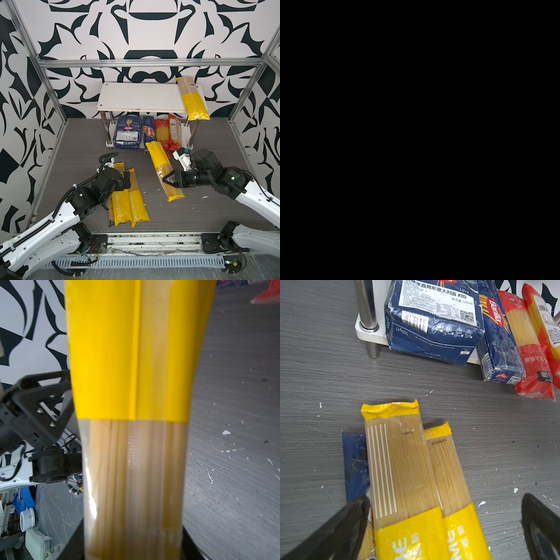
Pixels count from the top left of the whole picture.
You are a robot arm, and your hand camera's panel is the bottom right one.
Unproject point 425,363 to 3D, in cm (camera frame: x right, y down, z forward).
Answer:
(1.4, -11.8, 35.1)

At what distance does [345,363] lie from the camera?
322 millimetres

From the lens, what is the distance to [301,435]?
0.876 ft

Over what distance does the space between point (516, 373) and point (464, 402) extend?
0.113 meters

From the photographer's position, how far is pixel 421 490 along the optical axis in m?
0.218

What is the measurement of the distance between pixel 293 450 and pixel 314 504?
7.7 centimetres

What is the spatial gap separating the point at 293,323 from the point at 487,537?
0.498 meters

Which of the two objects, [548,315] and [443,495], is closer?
[443,495]

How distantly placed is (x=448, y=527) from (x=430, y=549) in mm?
34

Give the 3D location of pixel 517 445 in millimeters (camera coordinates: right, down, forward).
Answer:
(206, 51, 310)

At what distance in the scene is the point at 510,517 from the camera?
259 mm

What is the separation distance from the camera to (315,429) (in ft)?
0.894

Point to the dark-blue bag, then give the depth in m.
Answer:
[355, 459], 0.237 m

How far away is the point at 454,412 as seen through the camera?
1.041 ft

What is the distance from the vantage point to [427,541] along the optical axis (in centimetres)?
19.7

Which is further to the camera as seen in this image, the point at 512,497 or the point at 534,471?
the point at 534,471

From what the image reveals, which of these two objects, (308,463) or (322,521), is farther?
(308,463)

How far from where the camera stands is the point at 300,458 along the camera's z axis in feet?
0.839
